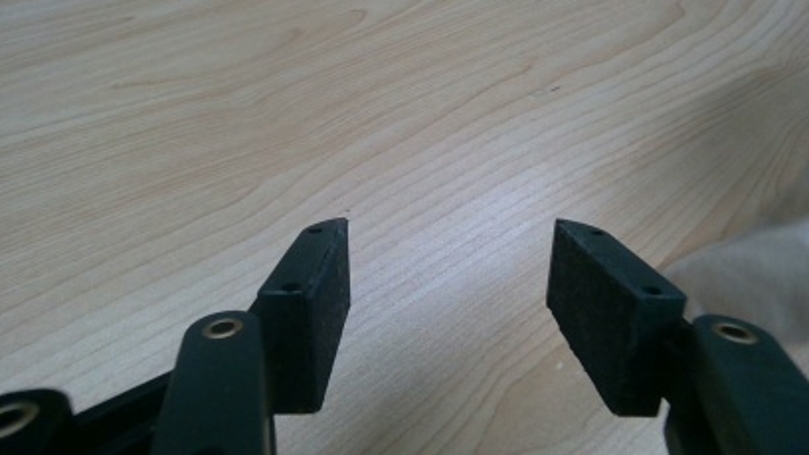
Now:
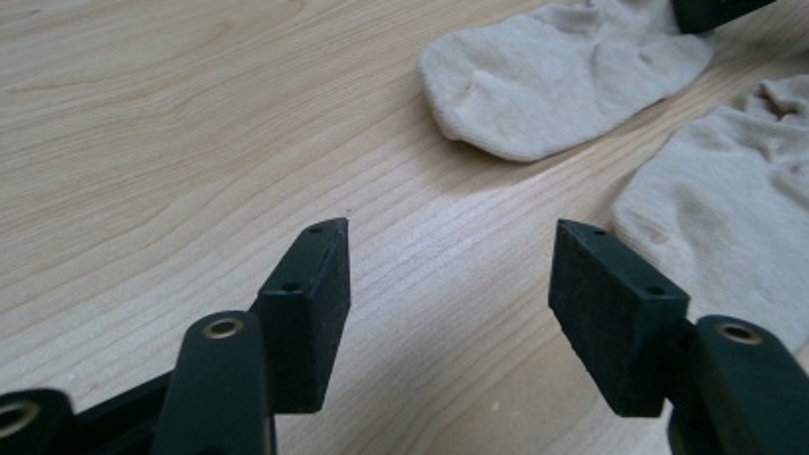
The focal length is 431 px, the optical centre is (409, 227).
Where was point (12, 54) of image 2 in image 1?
[114, 55]
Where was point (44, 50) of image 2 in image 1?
[140, 51]
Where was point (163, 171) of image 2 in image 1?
[251, 156]
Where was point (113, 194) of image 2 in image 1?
[209, 176]
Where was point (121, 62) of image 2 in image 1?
[207, 62]
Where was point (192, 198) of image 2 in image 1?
[279, 181]
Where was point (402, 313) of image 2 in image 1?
[472, 284]
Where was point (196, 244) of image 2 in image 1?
[285, 220]
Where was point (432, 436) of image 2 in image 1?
[504, 388]
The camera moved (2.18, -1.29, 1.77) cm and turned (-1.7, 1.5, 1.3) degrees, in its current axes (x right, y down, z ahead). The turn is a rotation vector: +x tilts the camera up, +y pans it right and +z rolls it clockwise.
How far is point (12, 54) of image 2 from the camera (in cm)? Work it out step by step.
In image 1: (114, 55)
Lens distortion: small
With the camera's turn undone = (114, 55) rotated by (1.7, -1.5, -1.3) degrees = (89, 44)
Disparity in x = 89 - 12 = 77 px
Pixels from centre = 89 - 409 = -320 px
Depth = (focal length × move right - pixels from centre × move ahead) / disparity = (431 × 2.18 - (-320) × 1.77) / 77 = (939.58 - (-566.4)) / 77 = 1505.98 / 77 = 19.6 cm
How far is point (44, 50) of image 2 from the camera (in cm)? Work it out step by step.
In image 1: (140, 51)
Lens distortion: small
With the camera's turn undone = (140, 51) rotated by (1.7, -1.5, -1.3) degrees = (116, 39)
Disparity in x = 116 - 44 = 72 px
Pixels from centre = 116 - 409 = -293 px
Depth = (focal length × move right - pixels from centre × move ahead) / disparity = (431 × 2.18 - (-293) × 1.77) / 72 = (939.58 - (-518.61)) / 72 = 1458.19 / 72 = 20.3 cm
